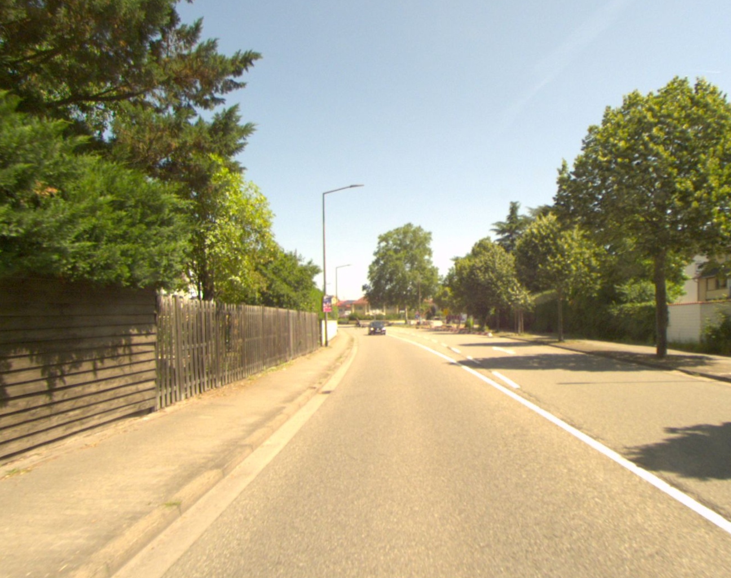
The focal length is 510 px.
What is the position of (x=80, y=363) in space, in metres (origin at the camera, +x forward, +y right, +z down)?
(6.53, -3.46, 0.93)

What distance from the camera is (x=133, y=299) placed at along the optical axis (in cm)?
680

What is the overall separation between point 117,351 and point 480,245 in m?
59.7

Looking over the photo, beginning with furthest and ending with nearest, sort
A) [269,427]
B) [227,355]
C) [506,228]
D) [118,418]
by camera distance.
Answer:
[506,228], [227,355], [269,427], [118,418]

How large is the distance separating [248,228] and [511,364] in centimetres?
1219

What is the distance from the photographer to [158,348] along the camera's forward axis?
843cm

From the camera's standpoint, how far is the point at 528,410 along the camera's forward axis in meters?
9.63

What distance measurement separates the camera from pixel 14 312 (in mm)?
5568

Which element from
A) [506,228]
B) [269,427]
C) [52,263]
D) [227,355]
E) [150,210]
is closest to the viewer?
[52,263]

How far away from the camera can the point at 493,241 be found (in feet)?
208

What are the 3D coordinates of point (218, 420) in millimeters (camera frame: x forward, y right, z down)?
(8383, -2340, 2147)

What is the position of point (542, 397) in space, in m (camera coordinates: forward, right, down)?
(11.17, 4.03, 2.46)

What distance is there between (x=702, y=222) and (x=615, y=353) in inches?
528

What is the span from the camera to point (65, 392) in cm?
627

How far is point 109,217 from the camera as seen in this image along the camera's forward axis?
6121 mm

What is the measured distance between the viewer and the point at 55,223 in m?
5.40

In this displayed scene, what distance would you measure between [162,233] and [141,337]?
1636mm

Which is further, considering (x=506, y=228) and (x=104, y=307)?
(x=506, y=228)

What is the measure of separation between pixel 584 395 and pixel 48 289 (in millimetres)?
10477

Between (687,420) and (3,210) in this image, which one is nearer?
(3,210)

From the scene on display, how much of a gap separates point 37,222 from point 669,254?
15.8 meters

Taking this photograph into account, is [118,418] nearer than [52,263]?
No

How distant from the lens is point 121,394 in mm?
7342
